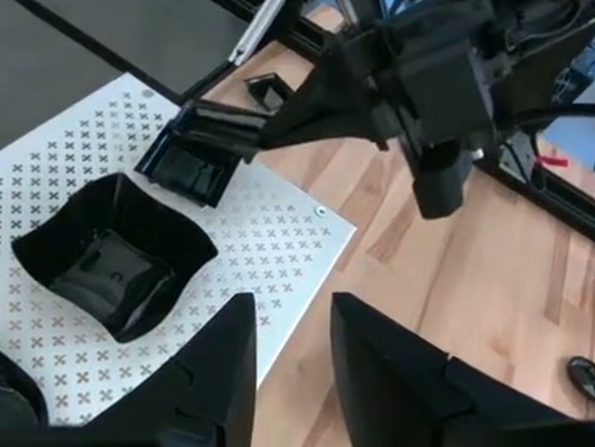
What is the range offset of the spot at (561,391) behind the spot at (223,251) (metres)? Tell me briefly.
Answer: 0.245 m farther.
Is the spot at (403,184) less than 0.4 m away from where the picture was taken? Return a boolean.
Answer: false
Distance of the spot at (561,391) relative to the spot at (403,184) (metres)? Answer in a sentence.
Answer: That's roughly 0.311 m.
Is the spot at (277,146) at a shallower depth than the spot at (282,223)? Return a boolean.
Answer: true
